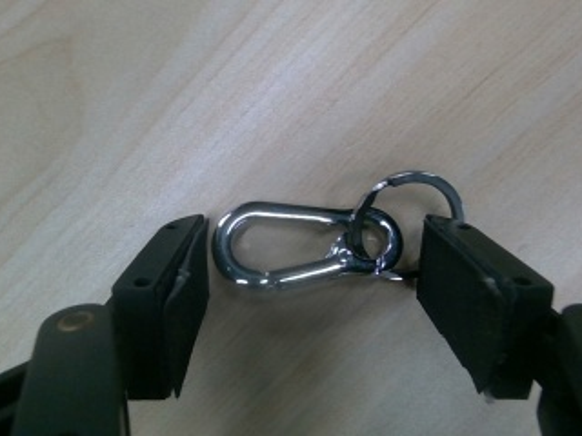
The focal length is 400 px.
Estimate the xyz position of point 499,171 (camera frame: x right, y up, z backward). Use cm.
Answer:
(5.9, 1.3, -11.4)

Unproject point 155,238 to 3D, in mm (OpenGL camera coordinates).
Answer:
(-28, -4, -80)

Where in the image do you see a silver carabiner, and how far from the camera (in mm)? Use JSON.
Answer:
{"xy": [282, 211], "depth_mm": 107}

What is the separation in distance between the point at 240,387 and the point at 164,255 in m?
0.054

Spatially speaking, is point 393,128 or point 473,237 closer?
point 473,237

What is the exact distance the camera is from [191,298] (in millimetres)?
79

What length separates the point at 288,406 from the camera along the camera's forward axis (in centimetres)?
11.0

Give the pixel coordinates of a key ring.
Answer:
[413,178]

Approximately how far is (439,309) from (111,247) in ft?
0.275

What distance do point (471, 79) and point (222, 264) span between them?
0.285 ft

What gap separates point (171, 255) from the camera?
7.4cm

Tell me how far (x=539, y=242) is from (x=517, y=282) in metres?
0.057

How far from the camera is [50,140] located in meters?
0.104

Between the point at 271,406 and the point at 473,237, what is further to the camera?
the point at 271,406

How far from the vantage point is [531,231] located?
0.377ft

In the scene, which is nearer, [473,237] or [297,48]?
[473,237]

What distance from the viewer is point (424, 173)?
11.0 centimetres

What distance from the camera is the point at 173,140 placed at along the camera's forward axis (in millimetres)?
107

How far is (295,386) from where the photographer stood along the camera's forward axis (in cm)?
11.0
